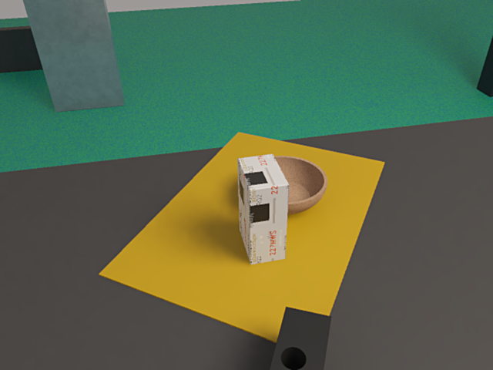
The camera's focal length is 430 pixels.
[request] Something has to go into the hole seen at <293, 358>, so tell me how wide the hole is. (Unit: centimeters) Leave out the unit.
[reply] 2.1
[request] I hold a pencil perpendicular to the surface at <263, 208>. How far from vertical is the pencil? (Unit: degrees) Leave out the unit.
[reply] 90
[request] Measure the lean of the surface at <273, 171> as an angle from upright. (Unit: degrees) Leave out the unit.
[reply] 90
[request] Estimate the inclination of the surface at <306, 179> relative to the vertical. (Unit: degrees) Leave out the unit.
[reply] 40
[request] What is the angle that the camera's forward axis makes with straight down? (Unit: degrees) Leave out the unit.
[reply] 55
